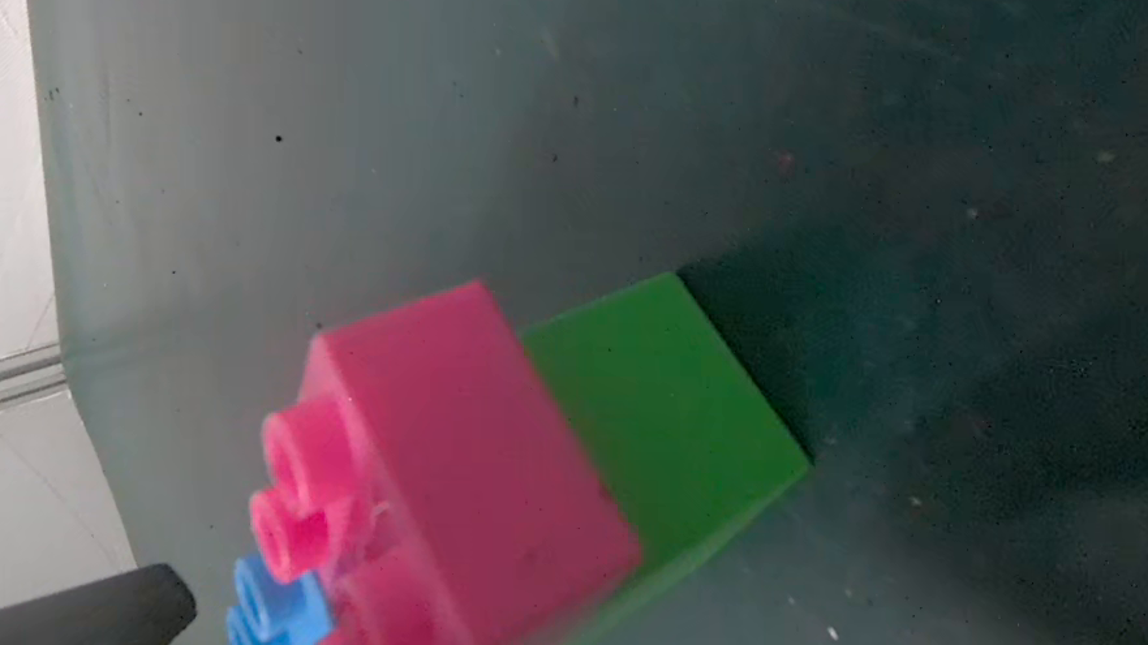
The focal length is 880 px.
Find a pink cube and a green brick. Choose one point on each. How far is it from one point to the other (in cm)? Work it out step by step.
Pink cube: at (456, 525), depth ≈ 8.8 cm
Green brick: at (674, 421), depth ≈ 11.4 cm
Offset across the image ≈ 2.6 cm
Depth offset = 11.4 - 8.8 = 2.6 cm
Distance = √(offset across the image² + depth offset²) = √(2.6² + 2.6²) = 3.7 cm
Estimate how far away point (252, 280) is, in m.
0.296
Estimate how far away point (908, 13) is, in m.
0.091
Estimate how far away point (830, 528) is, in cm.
11.6
